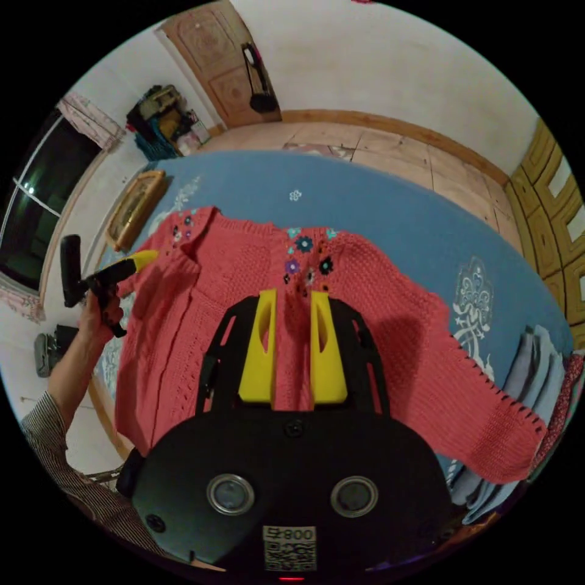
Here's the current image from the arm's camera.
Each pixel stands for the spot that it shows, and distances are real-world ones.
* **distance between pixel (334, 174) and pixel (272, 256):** 8.9 inches
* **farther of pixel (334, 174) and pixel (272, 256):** Pixel (334, 174)
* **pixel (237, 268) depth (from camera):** 11.1 inches
